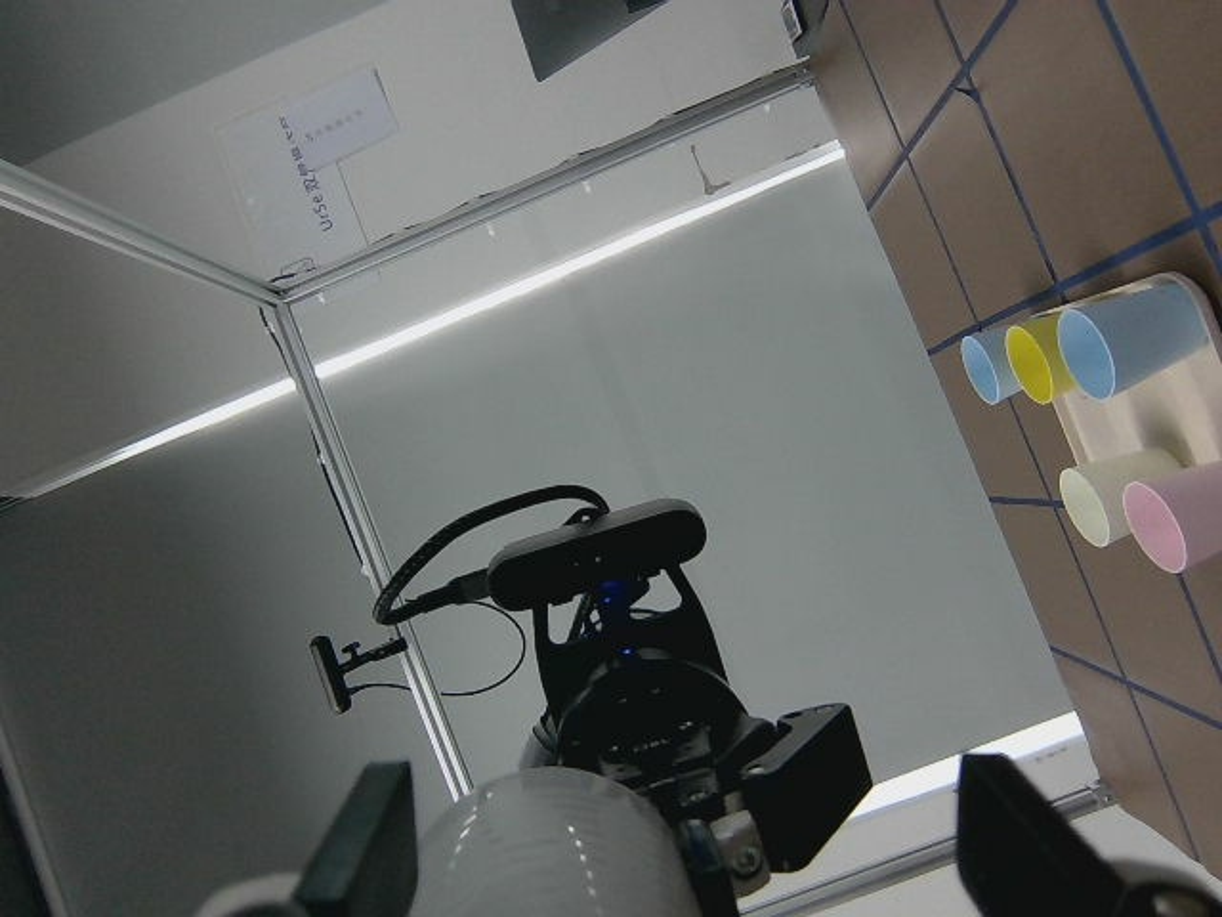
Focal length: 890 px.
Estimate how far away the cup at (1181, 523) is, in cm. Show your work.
Physical size ≈ 6.7 cm
Edges: (1170, 477), (1192, 564)
Size in pixels = √((1192 - 1170)² + (564 - 477)²) = 90 px
Distance = focal length · physical size / size in pixels = 890 · 6.7 / 90 = 66.3 cm
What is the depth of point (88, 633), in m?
2.704
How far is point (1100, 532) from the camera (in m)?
0.794
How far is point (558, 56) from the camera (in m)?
1.319
